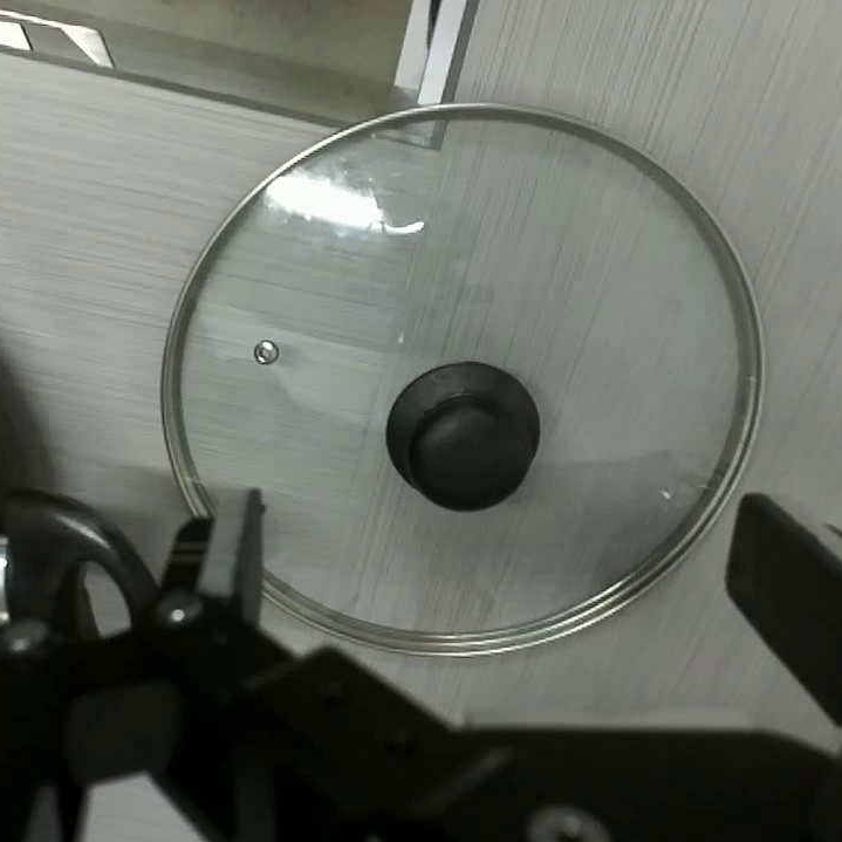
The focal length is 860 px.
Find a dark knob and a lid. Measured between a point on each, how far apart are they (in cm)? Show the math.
Dark knob: at (463, 417), depth ≈ 33.1 cm
Lid: at (463, 355), depth ≈ 36.4 cm
Gap in the image plane ≈ 2.7 cm
Depth gap = 36.4 − 33.1 = 3.3 cm
Total distance = √(gap in the image plane² + depth gap²) = √(2.7² + 3.3²) = 4.3 cm
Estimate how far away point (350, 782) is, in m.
0.08
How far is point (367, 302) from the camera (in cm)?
35.6
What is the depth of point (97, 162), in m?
0.34
